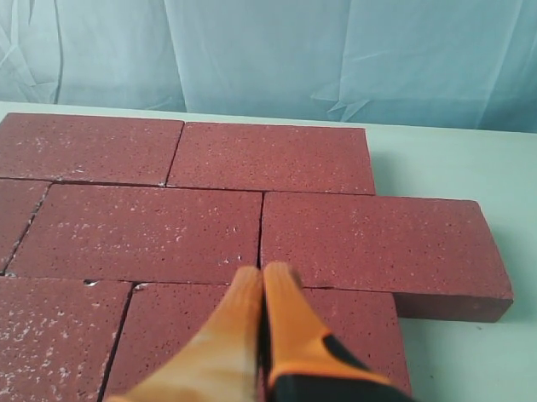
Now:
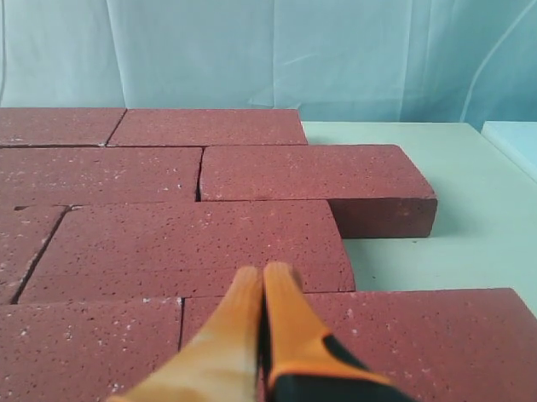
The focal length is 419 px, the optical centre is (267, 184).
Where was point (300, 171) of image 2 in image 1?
[365, 243]
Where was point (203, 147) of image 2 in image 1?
[263, 193]
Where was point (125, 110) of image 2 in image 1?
[182, 124]
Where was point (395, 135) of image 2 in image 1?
[475, 154]
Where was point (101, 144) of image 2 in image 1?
[161, 183]
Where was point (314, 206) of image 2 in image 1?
[379, 304]
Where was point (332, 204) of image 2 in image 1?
[398, 299]
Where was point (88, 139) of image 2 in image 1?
[147, 174]
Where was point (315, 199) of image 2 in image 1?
[380, 292]
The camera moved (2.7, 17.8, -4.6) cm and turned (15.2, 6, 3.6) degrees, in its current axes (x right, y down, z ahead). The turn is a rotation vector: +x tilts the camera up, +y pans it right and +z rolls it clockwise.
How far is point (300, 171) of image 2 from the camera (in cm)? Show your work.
Match in image 1: (365, 243)
Lens distortion: small
Without the rotation = (365, 243) rotated by (-15.2, -6, -3.6) degrees = (332, 356)
Shift in y = 356 - 171 = 185 px
Pixels from centre = 356 - 184 = 172 px
Depth = (focal length * move down - pixels from centre * move ahead) / shift = (419 * 17.8 - 172 * (-4.6)) / 185 = (7458.2 - (-791.2)) / 185 = 8249.4 / 185 = 44.6 cm
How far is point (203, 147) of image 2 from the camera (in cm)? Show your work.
Match in image 1: (263, 193)
Lens distortion: small
Without the rotation = (263, 193) rotated by (-15.2, -6, -3.6) degrees = (222, 310)
Shift in y = 310 - 147 = 163 px
Pixels from centre = 310 - 184 = 126 px
Depth = (focal length * move down - pixels from centre * move ahead) / shift = (419 * 17.8 - 126 * (-4.6)) / 163 = (7458.2 - (-579.6)) / 163 = 8037.8 / 163 = 49.3 cm
